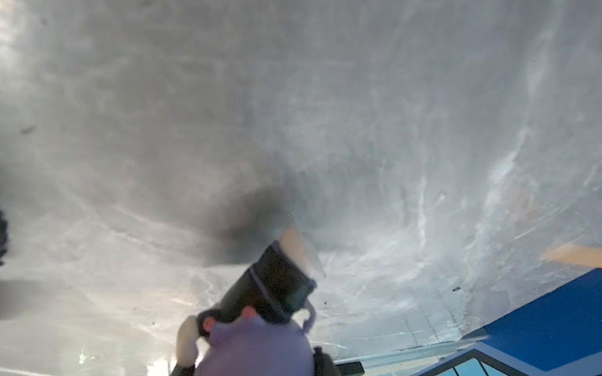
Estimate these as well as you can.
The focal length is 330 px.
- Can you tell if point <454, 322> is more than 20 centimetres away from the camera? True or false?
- True.
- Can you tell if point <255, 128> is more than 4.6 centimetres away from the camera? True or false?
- True.
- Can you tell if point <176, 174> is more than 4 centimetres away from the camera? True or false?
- True.
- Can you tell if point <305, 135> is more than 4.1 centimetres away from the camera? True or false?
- True.
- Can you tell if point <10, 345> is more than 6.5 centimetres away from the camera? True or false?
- True.
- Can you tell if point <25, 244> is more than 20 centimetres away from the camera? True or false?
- False.
